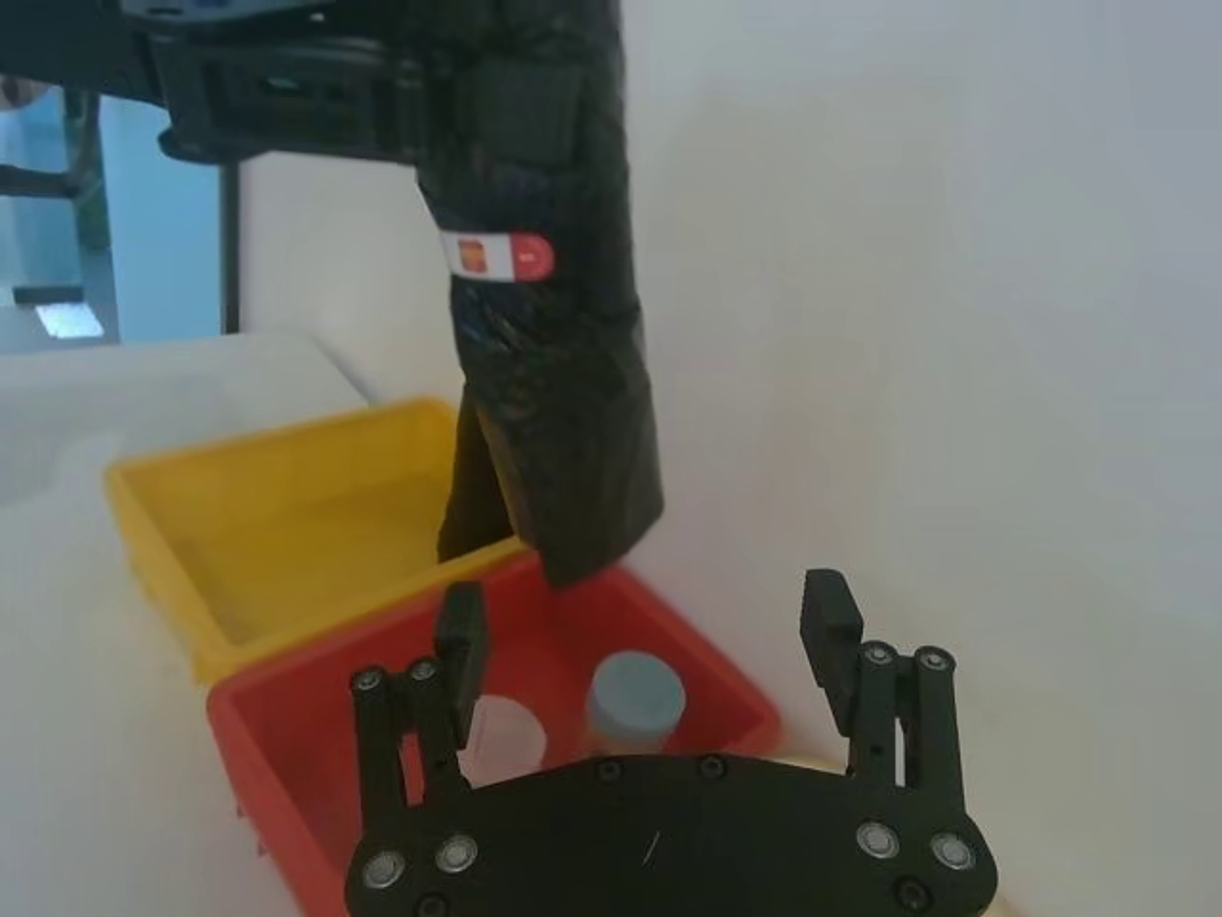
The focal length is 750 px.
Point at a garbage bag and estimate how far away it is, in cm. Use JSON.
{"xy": [524, 190], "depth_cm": 15.7}
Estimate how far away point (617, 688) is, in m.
0.381
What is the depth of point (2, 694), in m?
0.378
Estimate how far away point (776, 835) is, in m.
0.102
